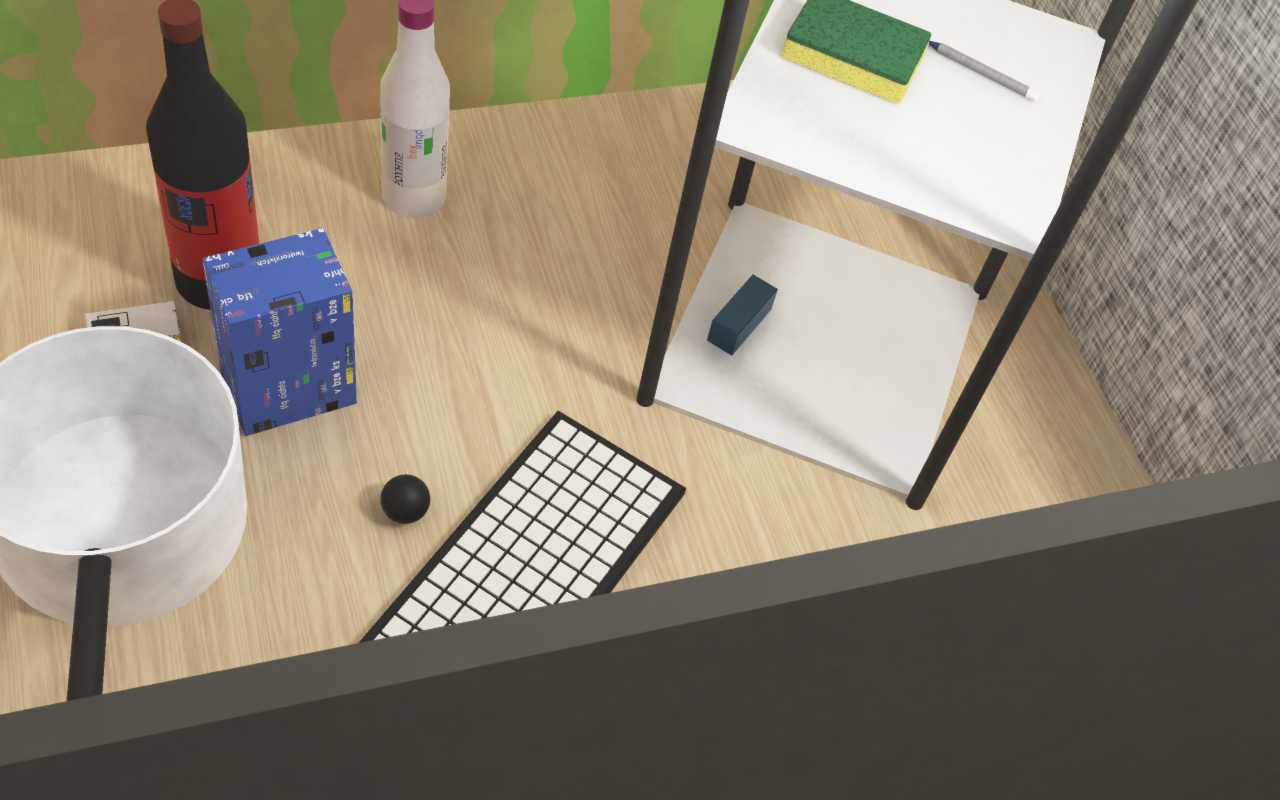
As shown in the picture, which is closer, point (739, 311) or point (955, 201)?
point (955, 201)

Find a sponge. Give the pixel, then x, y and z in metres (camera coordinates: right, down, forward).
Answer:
[857, 46], at (0.158, -0.257, 1.099)

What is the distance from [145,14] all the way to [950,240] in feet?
2.80

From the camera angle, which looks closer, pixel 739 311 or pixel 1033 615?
pixel 1033 615

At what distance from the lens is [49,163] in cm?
138.9

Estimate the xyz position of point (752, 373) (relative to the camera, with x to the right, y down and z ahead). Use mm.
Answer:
(100, -24, 1345)

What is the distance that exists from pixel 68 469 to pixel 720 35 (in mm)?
627

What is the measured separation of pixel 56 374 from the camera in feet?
3.84

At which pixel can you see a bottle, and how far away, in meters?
[198, 156], 1.166 meters

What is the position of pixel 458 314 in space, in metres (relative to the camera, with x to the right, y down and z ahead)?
(-0.162, -0.076, 1.350)

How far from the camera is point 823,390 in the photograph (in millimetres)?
1345

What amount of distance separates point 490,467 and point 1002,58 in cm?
52.3

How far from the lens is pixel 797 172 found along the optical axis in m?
1.06

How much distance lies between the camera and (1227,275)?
1199 millimetres

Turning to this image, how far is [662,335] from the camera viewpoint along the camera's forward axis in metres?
1.24

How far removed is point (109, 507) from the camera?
118.9cm

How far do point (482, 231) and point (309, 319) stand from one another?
28.6 centimetres

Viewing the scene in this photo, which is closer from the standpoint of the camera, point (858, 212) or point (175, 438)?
point (175, 438)

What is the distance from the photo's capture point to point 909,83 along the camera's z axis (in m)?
1.11
